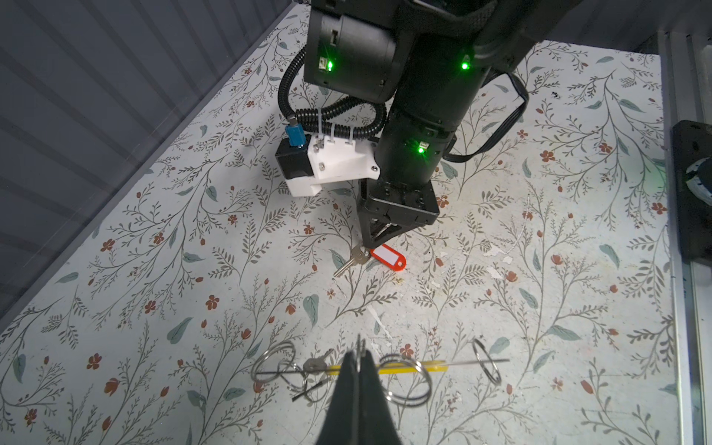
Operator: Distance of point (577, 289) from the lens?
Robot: 27.3cm.
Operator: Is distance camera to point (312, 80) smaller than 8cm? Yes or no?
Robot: No.
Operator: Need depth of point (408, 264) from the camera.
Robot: 30.3cm.
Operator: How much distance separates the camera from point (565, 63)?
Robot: 42.0cm.
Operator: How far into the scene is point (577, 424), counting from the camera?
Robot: 22.6cm.
